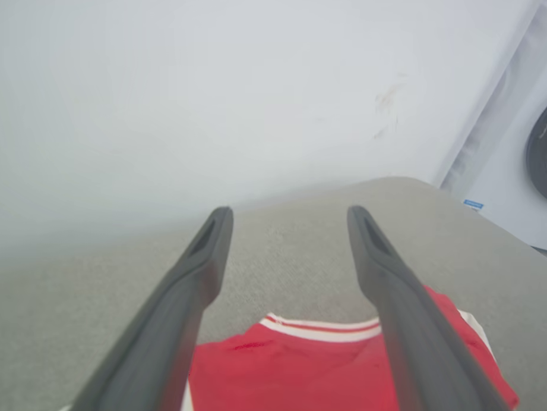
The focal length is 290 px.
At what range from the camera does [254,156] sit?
0.509 meters

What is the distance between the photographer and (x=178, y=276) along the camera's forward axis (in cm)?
7.7

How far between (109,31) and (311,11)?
266 millimetres

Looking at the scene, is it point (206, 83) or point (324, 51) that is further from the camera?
point (324, 51)

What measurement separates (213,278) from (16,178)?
41.0 centimetres

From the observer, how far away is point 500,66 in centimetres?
70.1

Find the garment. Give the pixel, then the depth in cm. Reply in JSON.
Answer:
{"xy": [302, 370], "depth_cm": 23.5}

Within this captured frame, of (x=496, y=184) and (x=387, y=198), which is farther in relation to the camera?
(x=496, y=184)

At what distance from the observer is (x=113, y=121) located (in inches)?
14.92

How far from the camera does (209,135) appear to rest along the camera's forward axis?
0.449m

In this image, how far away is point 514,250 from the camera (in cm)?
43.2

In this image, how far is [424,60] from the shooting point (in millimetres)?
563

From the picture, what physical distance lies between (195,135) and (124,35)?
0.487ft

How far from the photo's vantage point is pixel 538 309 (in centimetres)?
33.2

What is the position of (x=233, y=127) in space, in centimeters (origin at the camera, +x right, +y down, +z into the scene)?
(-6.2, -12.2, 45.9)

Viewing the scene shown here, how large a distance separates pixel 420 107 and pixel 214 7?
0.506m

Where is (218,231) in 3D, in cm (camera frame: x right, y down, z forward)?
(-1.7, 0.8, 9.2)
